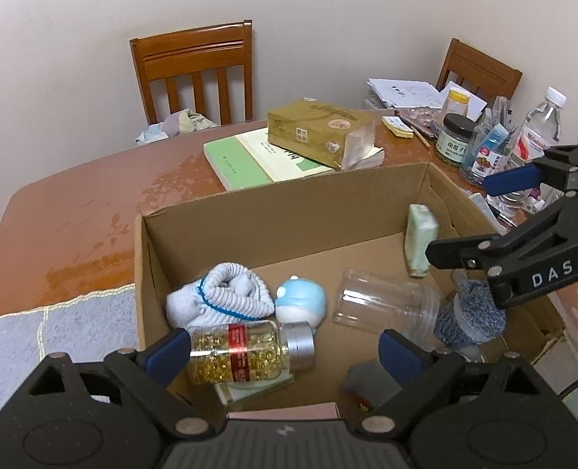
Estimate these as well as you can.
Operator: Tell me the distance from the viewpoint to the surface at (70, 110).
Robot: Approximately 82.9 cm.
Operator: Tell me the distance from the viewpoint to the surface at (123, 101).
Robot: Approximately 90.2 cm.
Operator: Tell me the distance from the viewpoint to the surface at (434, 227).
Robot: Approximately 30.0 cm.
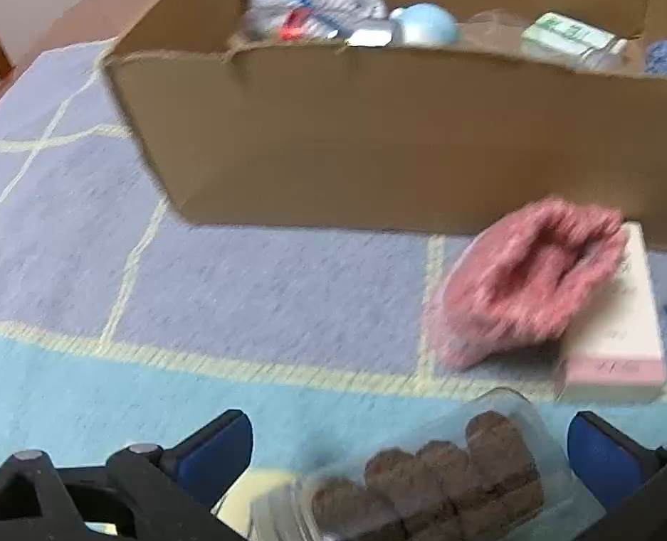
Operator: Tell me the distance from the viewpoint to the surface at (634, 331).
Robot: Approximately 17.9 cm.
Operator: Tell me the distance from the viewpoint to the surface at (327, 29).
Robot: Approximately 30.2 cm.
Operator: Tell me the distance from the viewpoint to the surface at (619, 82).
Robot: Approximately 15.0 cm.
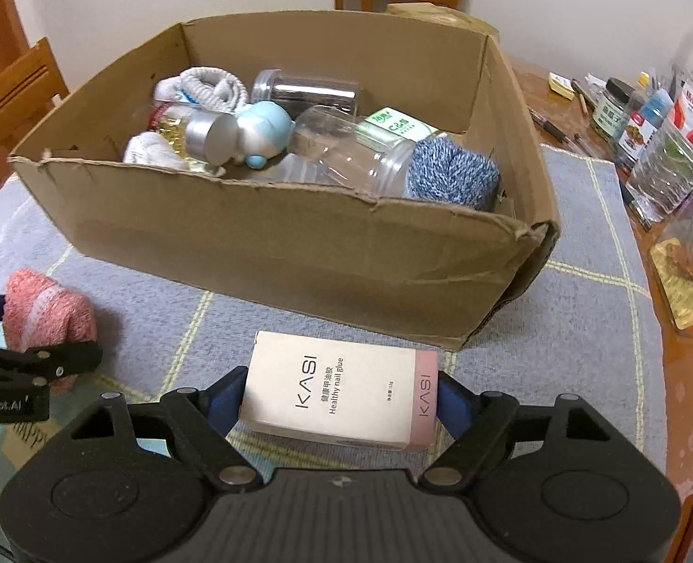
Operator: Tell me the distance from the viewpoint to the surface at (570, 193).
Robot: Approximately 26.1 cm.
Operator: Tell me the distance from the viewpoint to the surface at (87, 252).
Robot: Approximately 20.6 cm.
Operator: Tell me the distance from the viewpoint to the surface at (308, 84).
Robot: Approximately 25.9 cm.
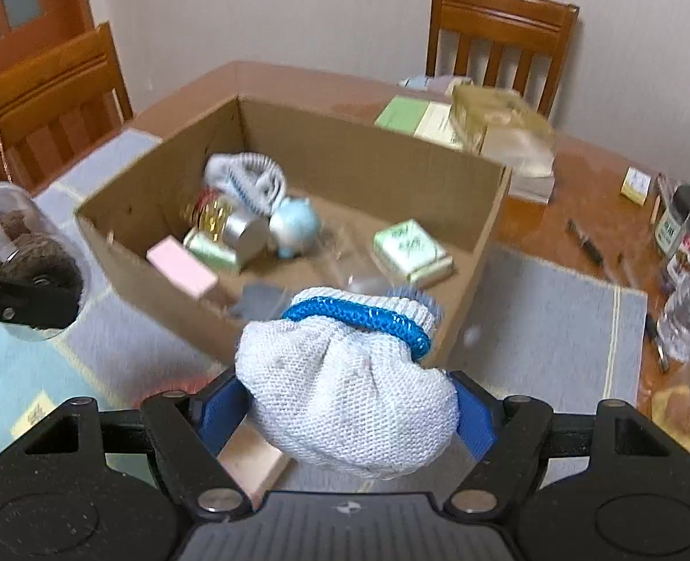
Operator: Tell me the distance from the viewpoint to the surface at (370, 29).
Robot: Approximately 113.8 cm.
Operator: Tell me the distance from the viewpoint to the surface at (489, 424).
Robot: Approximately 9.8 cm.
Operator: Tell me the distance from the viewpoint to the surface at (116, 401).
Robot: Approximately 30.2 cm.
